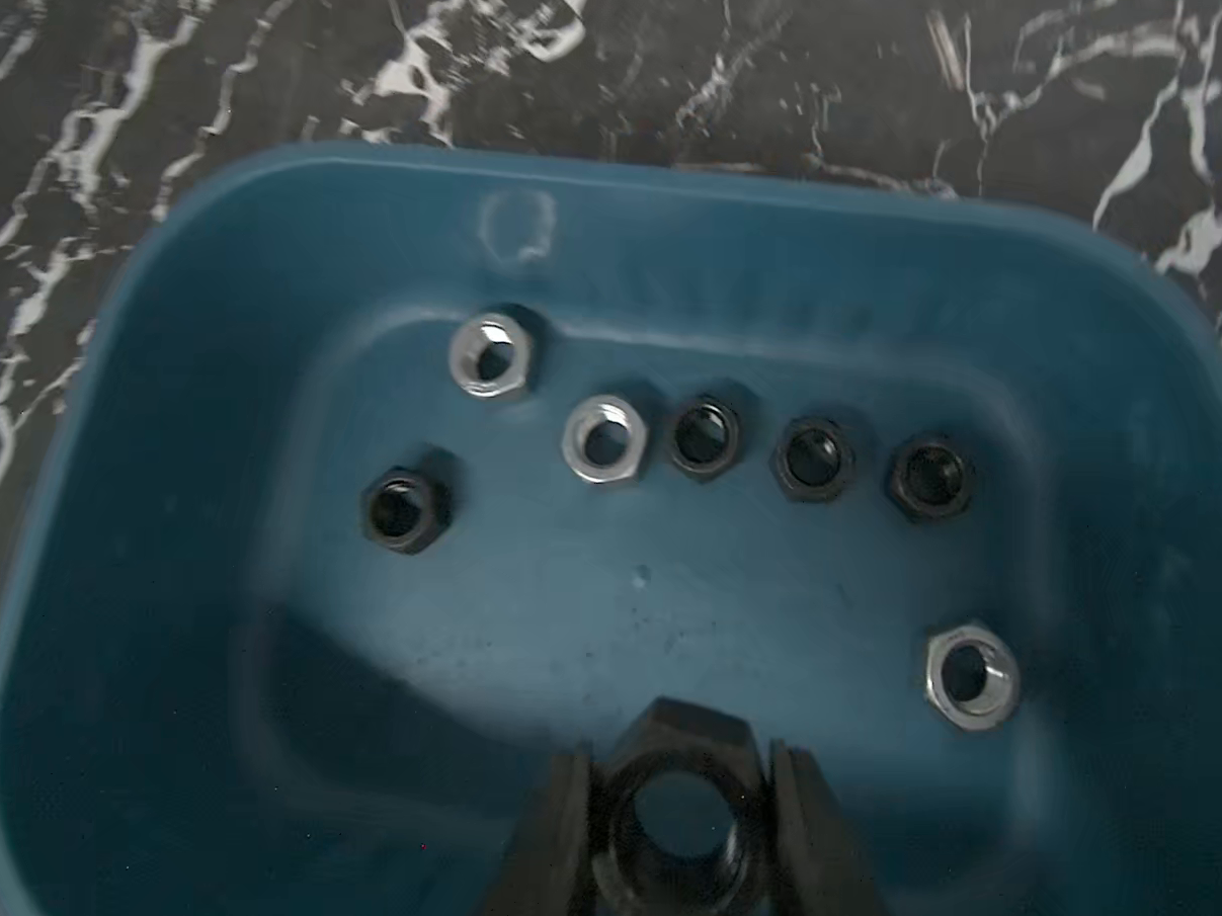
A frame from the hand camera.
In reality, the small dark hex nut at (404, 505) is 24 millimetres wide.
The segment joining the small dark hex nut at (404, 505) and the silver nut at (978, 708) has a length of 165 millimetres.
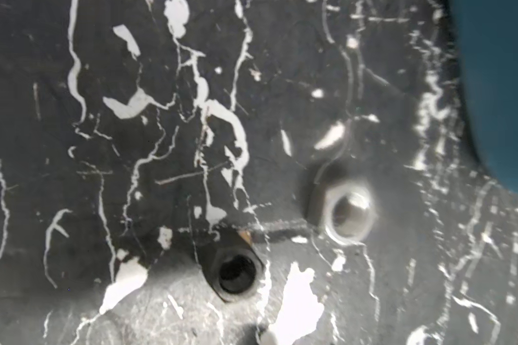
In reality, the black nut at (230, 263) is 20 millimetres wide.
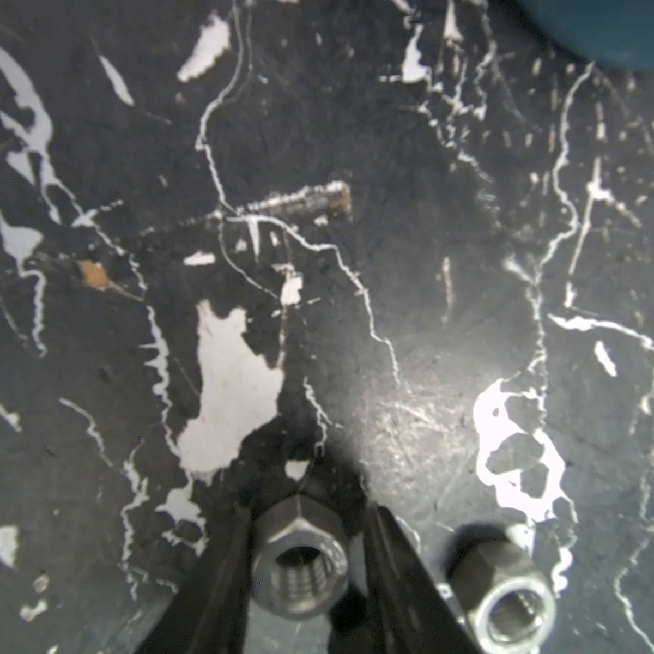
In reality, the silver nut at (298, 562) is 22 millimetres wide.
